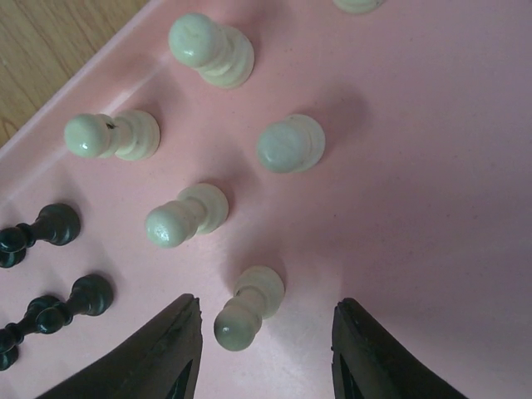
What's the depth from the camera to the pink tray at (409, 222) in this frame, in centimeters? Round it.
9
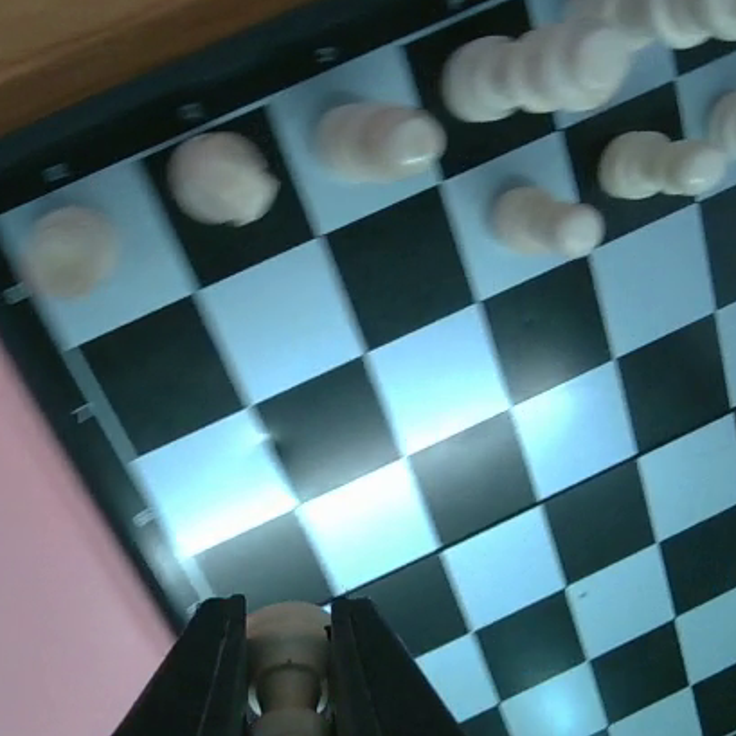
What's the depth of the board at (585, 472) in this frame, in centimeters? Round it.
20
